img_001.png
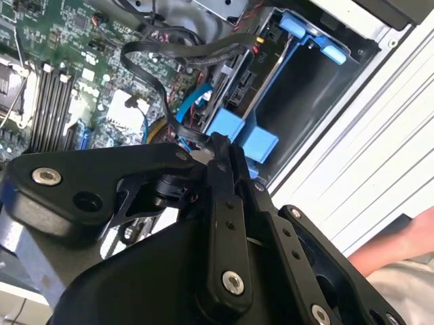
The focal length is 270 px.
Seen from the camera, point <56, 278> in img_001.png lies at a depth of 6.0 centimetres.
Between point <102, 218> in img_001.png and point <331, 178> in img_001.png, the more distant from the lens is point <331, 178> in img_001.png.
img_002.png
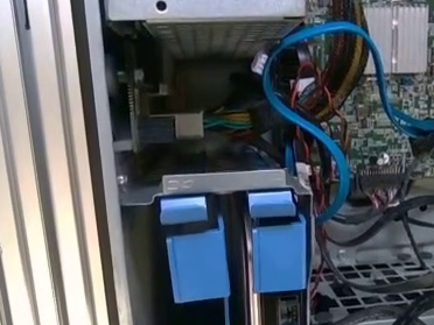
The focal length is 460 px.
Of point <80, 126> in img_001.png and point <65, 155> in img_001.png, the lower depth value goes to point <65, 155> in img_001.png.
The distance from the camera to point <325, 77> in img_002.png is 24.6 centimetres.
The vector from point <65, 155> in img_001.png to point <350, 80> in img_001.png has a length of 17.7 centimetres.
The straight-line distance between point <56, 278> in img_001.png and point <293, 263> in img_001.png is 6.2 centimetres.
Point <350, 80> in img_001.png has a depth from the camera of 18.0 centimetres.
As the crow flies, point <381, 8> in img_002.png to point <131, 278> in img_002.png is 22.7 centimetres.
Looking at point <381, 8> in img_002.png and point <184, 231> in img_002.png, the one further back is point <381, 8> in img_002.png.
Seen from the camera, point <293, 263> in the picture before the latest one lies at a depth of 7.9 centimetres.
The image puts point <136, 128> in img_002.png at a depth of 17.6 centimetres.
